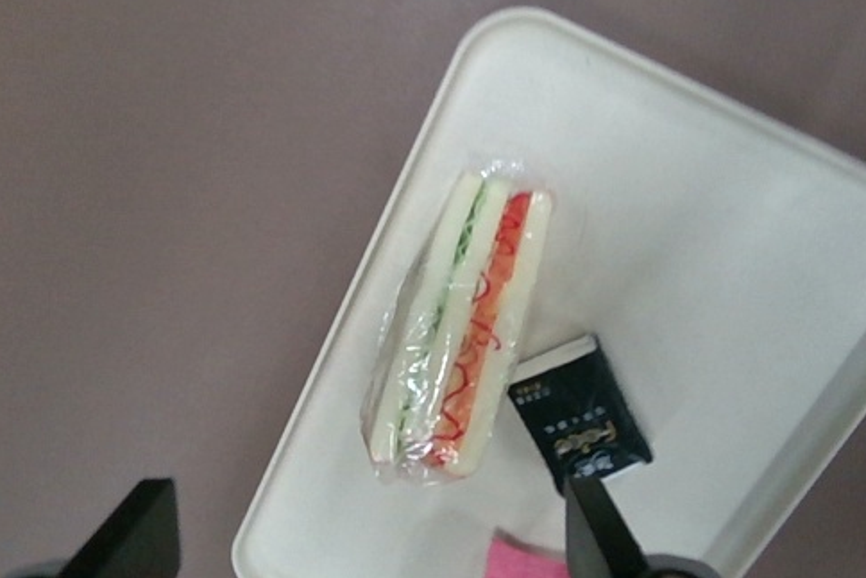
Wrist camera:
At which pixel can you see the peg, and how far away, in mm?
Peg not visible
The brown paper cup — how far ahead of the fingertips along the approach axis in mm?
Brown paper cup not found
